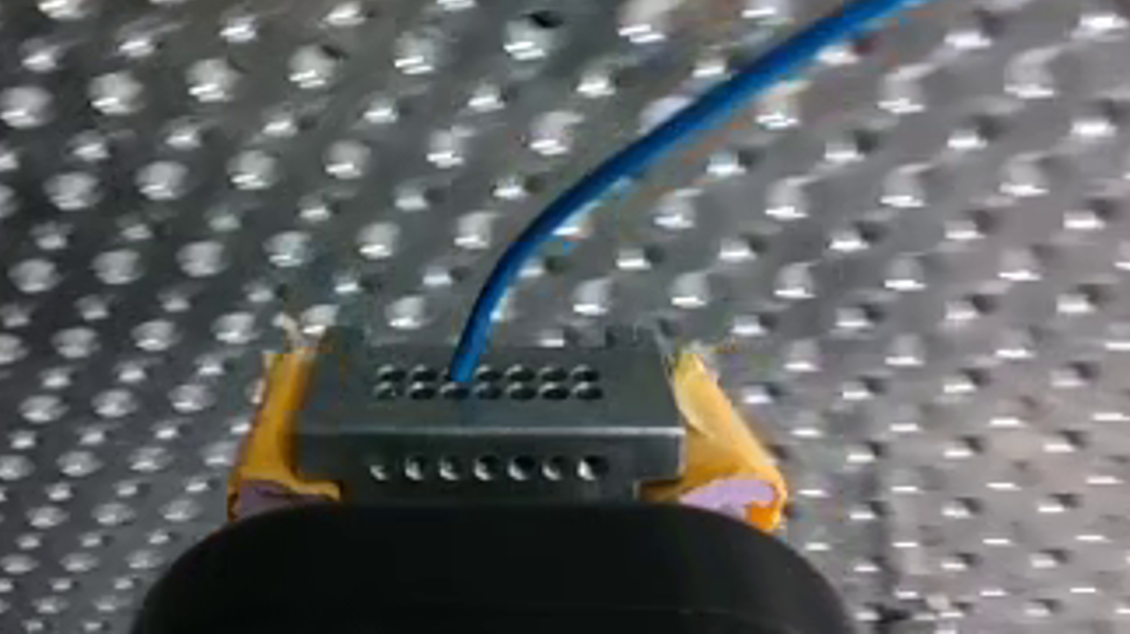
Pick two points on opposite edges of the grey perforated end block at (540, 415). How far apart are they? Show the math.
Real size ≈ 4.0 cm
Edges: (299, 415), (676, 415)
Size in the image = 676 - 299 = 377 px
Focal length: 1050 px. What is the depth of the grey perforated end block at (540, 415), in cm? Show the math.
Depth = focal length * real size / size in the image = 1050 * 4.0 / 377 = 11.1 cm
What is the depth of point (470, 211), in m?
0.205
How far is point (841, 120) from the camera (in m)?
0.183
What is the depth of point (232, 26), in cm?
18.7
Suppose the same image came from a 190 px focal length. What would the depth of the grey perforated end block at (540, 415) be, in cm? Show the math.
Depth = focal length * real size / size in the image = 190 * 4.0 / 377 = 2.0 cm
